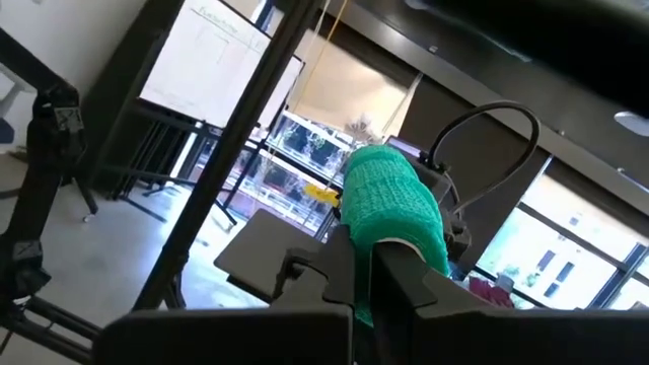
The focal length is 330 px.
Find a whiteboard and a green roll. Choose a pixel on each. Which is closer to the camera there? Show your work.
Whiteboard: at (215, 45), depth ≈ 261.7 cm
Green roll: at (388, 207), depth ≈ 9.2 cm
Comparison: 9.2 < 261.7
Closer: green roll
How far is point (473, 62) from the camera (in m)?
3.234
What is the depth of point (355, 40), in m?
3.268
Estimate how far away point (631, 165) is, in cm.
323.3
